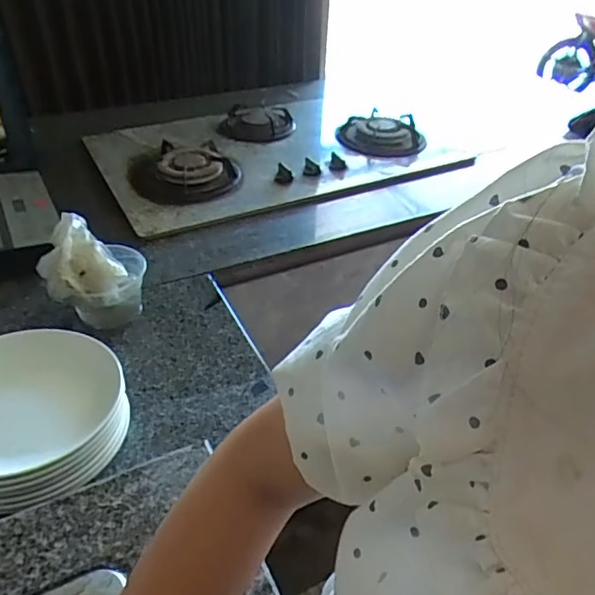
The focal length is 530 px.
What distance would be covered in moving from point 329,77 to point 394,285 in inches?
56.76

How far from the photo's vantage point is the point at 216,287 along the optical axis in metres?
0.855

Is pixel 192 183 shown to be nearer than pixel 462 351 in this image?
No

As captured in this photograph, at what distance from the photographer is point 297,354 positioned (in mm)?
290

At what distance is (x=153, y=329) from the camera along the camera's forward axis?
2.555ft

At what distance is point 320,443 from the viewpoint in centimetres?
26.9

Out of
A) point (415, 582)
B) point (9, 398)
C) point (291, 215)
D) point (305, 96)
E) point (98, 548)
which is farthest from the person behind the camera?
point (305, 96)

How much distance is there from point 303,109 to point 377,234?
21.67 inches

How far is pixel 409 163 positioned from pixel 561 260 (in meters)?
1.174

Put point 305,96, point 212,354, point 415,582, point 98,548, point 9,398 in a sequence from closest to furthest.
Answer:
point 415,582 → point 98,548 → point 9,398 → point 212,354 → point 305,96

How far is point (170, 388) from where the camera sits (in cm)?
68.6

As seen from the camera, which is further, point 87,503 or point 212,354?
point 212,354

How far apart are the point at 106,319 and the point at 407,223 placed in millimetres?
606

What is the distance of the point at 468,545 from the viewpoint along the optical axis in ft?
0.618

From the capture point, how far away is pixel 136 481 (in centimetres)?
46.0

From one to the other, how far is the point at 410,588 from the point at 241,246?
78.2cm

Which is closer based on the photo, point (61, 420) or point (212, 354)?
point (61, 420)

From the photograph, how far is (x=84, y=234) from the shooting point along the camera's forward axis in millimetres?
745

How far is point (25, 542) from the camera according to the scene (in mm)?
415

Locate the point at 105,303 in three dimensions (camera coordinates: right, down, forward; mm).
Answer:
(-262, 8, 729)

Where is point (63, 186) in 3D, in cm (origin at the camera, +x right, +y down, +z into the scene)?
(-43.7, -20.7, 99.5)

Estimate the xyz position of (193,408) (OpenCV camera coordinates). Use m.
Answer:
(-0.129, 0.138, 0.664)

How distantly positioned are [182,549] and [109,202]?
0.846 m
